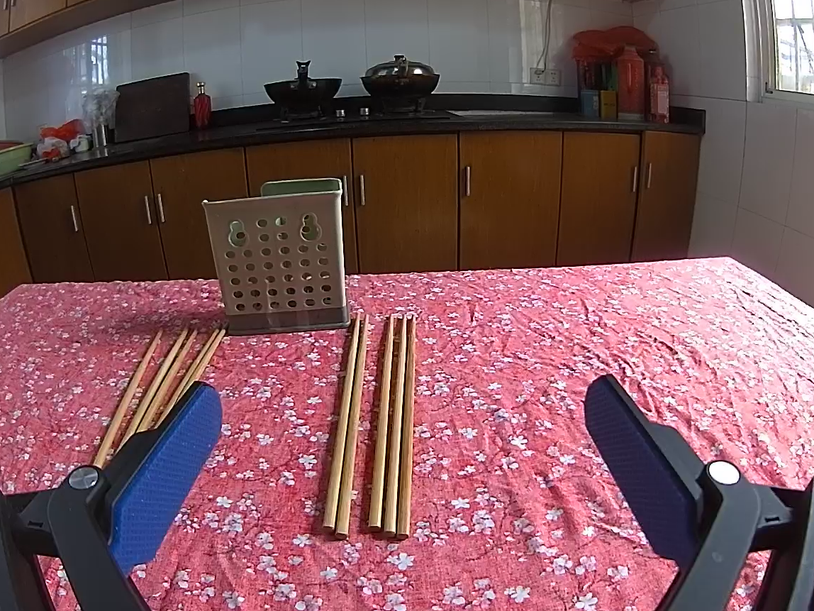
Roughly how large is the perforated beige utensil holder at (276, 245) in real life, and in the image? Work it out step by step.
Physical size ≈ 15.6 cm
Edge pixels: (271, 183), (282, 331)
Size in the image = √((282 − 271)² + (331 − 183)²) = 148 px
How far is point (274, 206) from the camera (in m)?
0.389
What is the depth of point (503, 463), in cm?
26.5
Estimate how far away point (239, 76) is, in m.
1.856
